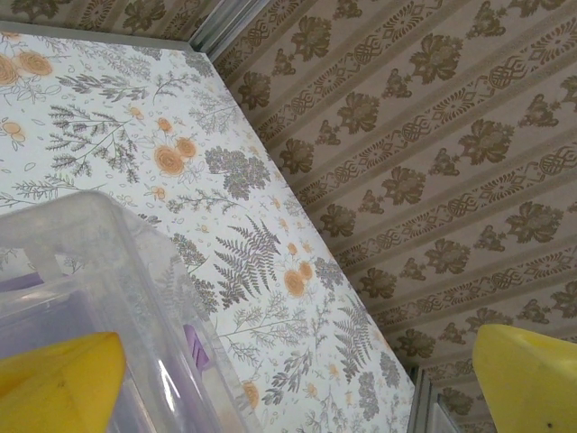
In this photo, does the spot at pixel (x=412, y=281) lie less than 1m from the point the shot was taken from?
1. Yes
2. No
1.
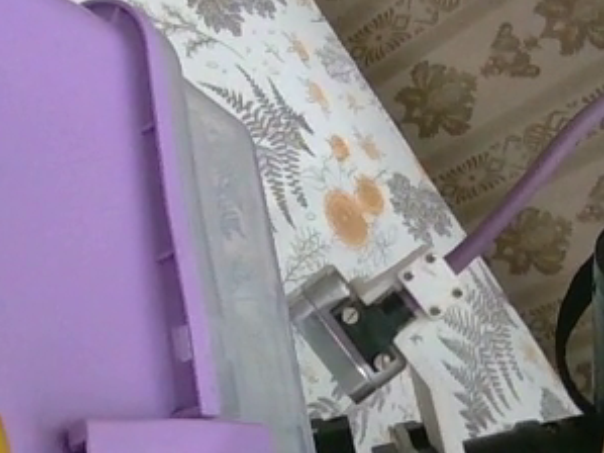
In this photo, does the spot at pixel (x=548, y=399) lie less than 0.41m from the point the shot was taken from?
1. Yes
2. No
2.
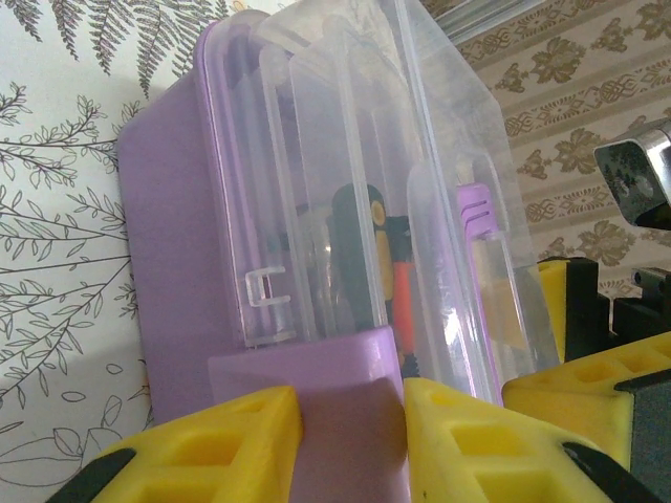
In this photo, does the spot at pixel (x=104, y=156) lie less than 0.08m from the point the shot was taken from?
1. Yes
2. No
2.
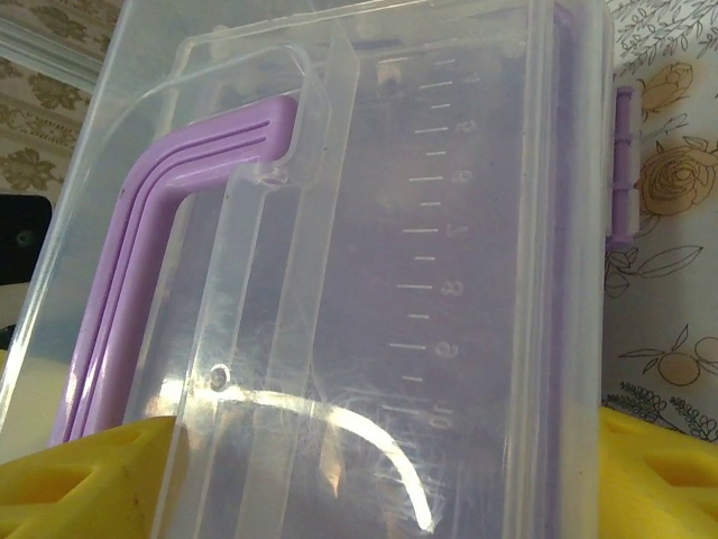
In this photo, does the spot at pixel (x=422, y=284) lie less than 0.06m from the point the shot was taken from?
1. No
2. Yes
1.
